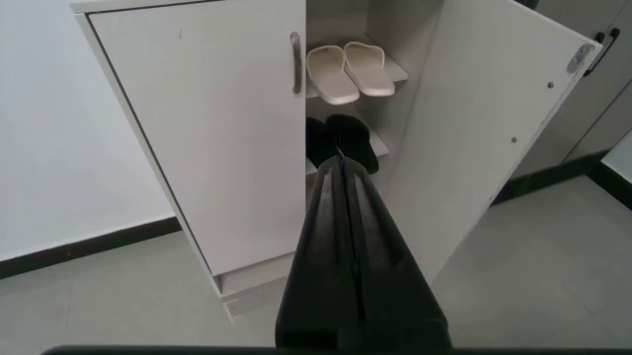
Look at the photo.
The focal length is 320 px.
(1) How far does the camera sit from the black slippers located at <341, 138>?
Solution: around 0.880 m
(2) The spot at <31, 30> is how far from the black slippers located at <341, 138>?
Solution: around 0.691 m
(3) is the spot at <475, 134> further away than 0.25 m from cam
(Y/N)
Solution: Y
